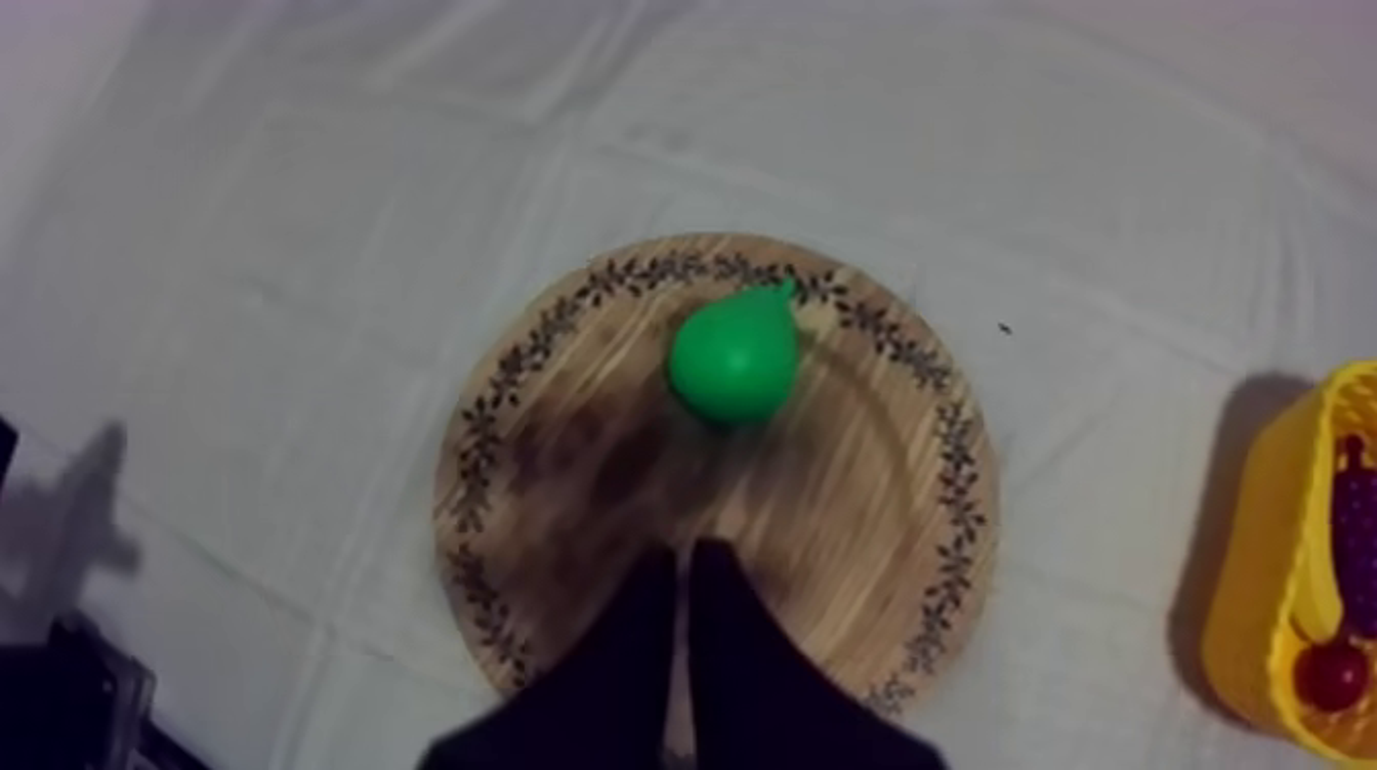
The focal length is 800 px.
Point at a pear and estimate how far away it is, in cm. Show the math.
Position in the image: (734, 357)
Edges: (667, 380), (801, 342)
Size in pixels = √((801 - 667)² + (380 - 342)²) = 139 px
True size ≈ 7.0 cm
Distance = focal length × true size / size in pixels = 800 × 7.0 / 139 = 40.3 cm
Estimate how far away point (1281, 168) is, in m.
0.473
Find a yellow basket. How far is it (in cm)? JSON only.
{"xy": [1250, 553], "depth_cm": 36.0}
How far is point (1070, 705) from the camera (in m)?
0.392
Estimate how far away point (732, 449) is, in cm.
43.3
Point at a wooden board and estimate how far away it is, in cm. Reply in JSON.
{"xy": [904, 535], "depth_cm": 41.5}
